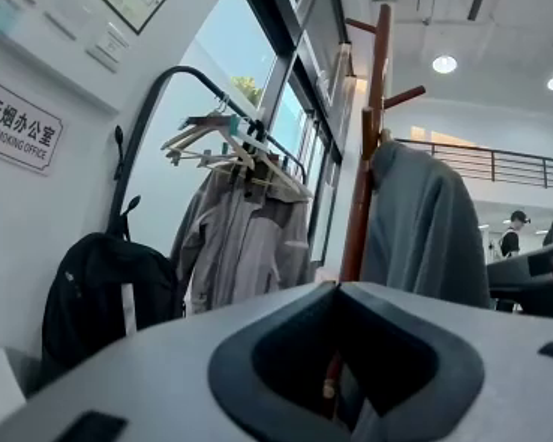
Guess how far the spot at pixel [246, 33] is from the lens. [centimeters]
About 118.5 cm
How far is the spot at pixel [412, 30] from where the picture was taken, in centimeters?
About 277.8 cm
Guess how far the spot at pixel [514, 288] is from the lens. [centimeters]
About 12.2 cm
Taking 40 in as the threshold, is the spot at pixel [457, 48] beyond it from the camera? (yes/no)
Yes
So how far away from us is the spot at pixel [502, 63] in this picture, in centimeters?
About 250.4 cm
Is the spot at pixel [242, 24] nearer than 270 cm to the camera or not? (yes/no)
Yes
